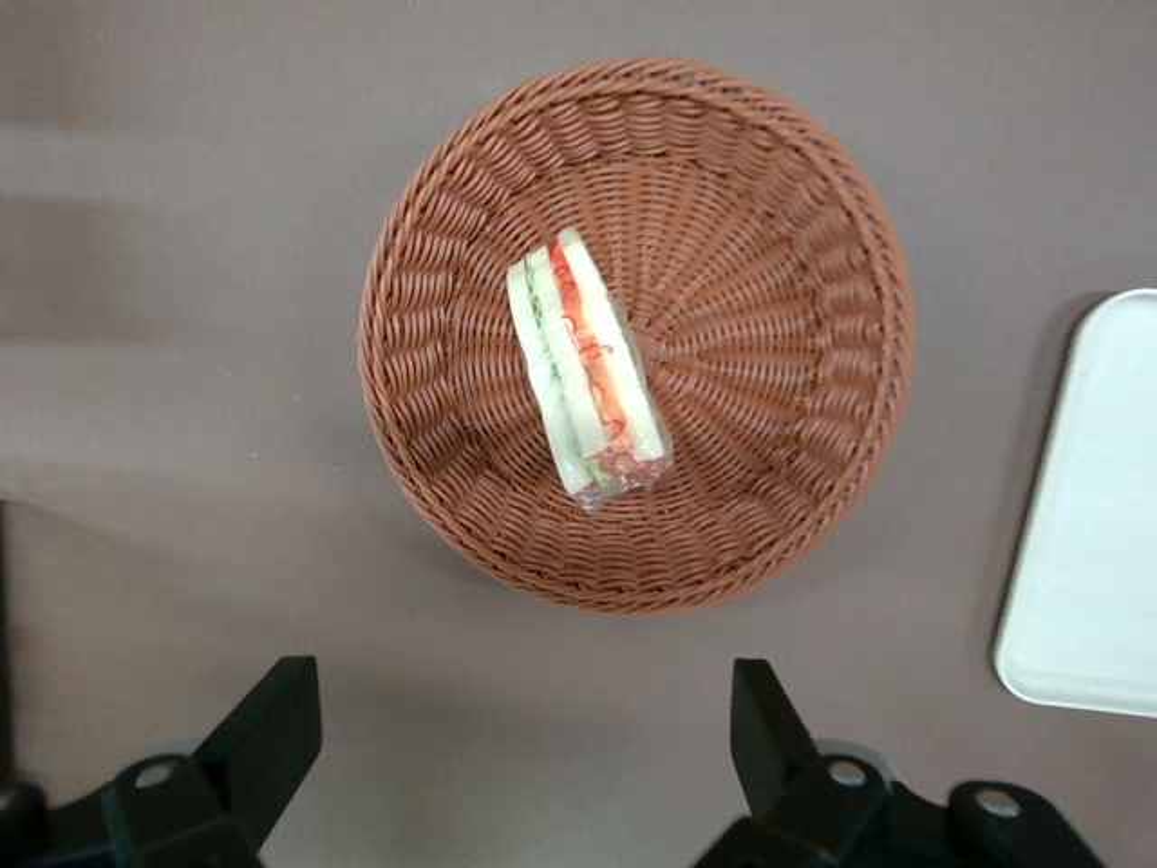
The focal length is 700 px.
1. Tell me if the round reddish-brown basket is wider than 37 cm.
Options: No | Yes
No
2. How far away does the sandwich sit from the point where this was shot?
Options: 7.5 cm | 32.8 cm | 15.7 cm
32.8 cm
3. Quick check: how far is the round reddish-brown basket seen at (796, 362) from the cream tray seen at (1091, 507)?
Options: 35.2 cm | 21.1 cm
21.1 cm
